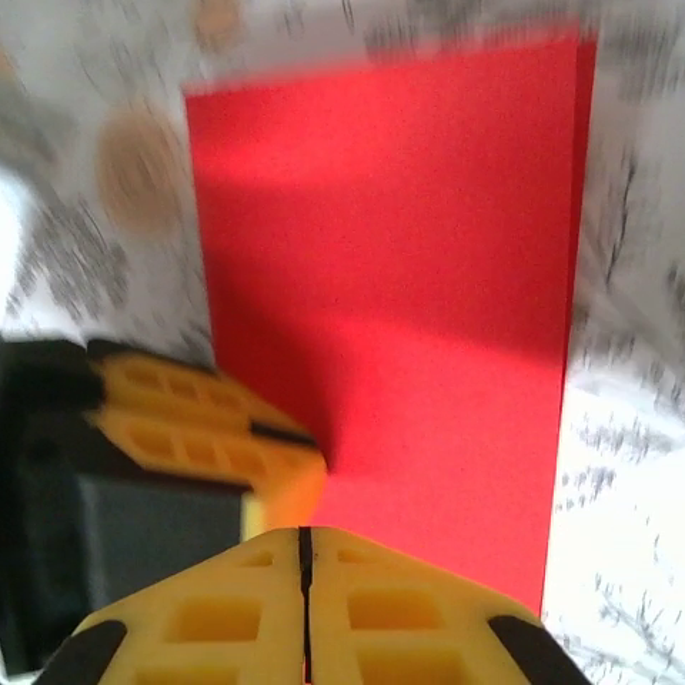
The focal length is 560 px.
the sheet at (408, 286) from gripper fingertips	3 in.
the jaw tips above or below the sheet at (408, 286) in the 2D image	Below.
